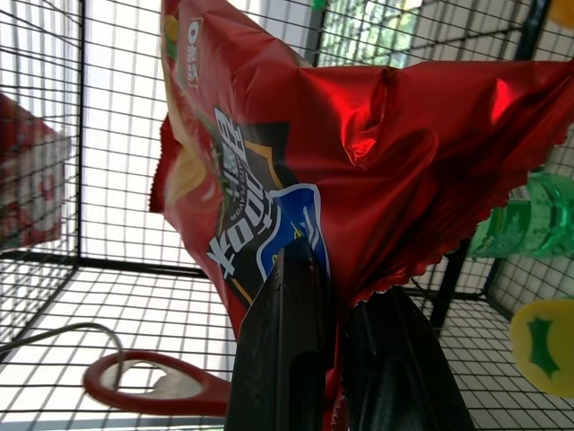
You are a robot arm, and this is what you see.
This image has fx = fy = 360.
From the lens, the spot at pixel (x=290, y=294) is about 6.7 cm away.
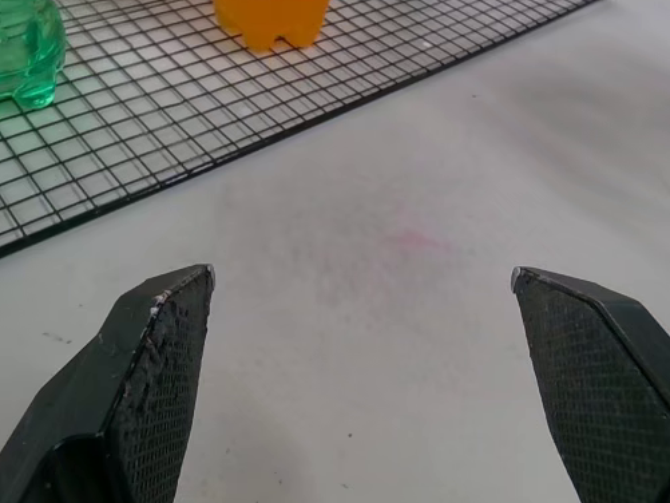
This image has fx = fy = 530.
From the lens, the spot at pixel (x=70, y=177) is about 20.2 cm away.
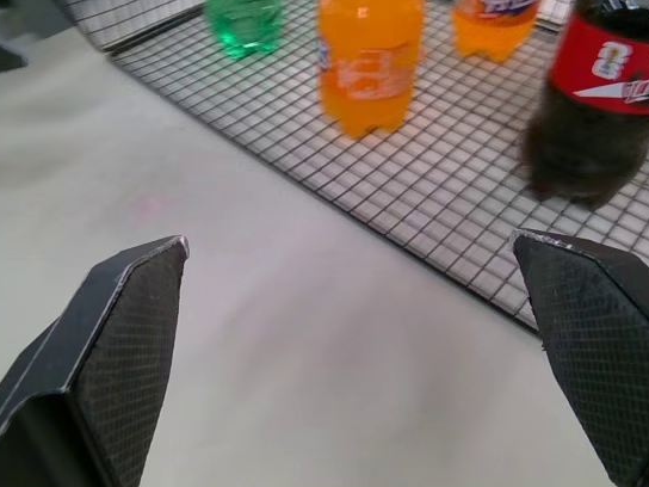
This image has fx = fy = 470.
From the lens, the spot at pixel (x=82, y=150) is about 31.6 cm away.
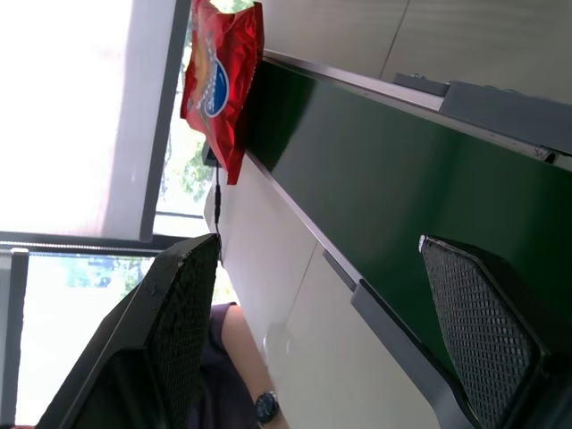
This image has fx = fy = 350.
From the lens, the spot at pixel (x=333, y=218) is about 19.1 cm away.
